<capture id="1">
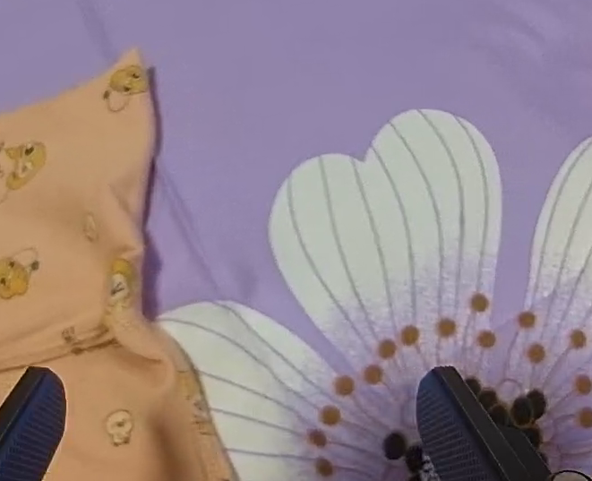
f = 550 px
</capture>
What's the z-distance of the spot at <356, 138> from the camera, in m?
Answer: 0.217m
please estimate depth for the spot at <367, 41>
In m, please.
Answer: 0.247m
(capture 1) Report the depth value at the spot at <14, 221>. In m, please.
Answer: 0.235m
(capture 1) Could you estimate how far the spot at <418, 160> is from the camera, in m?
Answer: 0.204m
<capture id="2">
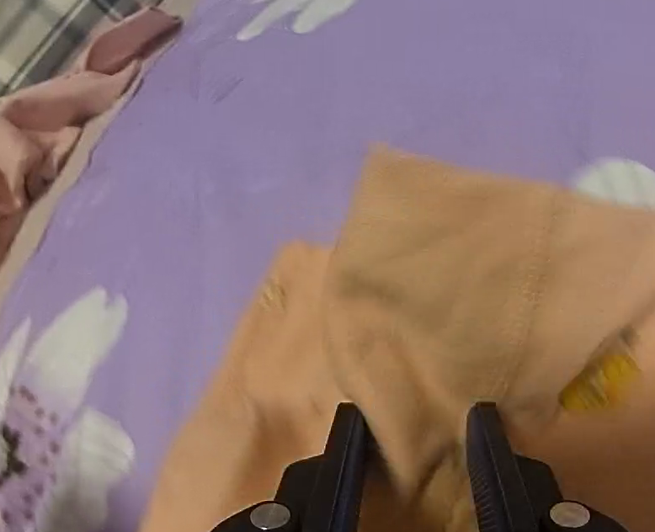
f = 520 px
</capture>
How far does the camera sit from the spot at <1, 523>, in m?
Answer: 0.230m
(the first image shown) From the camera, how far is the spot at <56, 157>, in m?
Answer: 0.247m
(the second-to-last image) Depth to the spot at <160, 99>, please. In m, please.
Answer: 0.261m
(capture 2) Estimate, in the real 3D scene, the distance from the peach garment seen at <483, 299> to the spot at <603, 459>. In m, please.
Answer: 0.051m
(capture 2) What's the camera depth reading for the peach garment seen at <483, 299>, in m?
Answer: 0.129m
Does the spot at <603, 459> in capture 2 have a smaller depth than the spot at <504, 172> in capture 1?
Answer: yep
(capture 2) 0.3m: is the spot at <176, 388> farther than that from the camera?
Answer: nope
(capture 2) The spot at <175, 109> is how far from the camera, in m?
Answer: 0.398m
